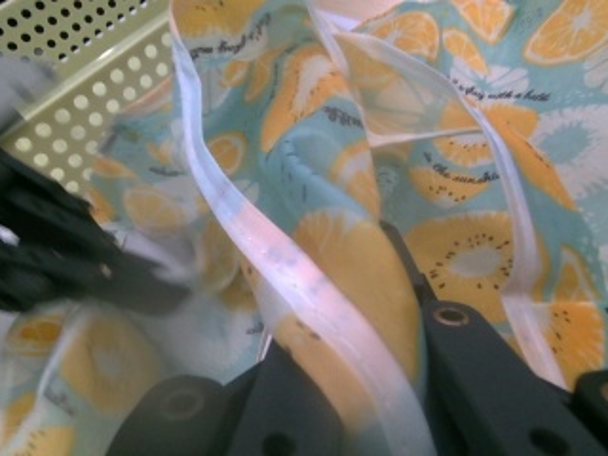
How much further from the lens than the spot at pixel 348,426 is the spot at pixel 67,282?
12.5 cm, approximately.
How much further from the lens than the spot at pixel 297,337 is the spot at pixel 16,306?
10.1 cm, approximately.
How much further from the lens than the spot at pixel 373,320 is the basket located at 59,57?
35.6 cm, approximately.
How distant is the basket located at 59,57 from the spot at pixel 379,263?
47.3 cm
If I'm looking through this camera, how far away is the white strap located at 297,276?
It's about 7.3 cm away.
In this image, is the spot at pixel 379,263 over 4 cm away from the camera?
yep
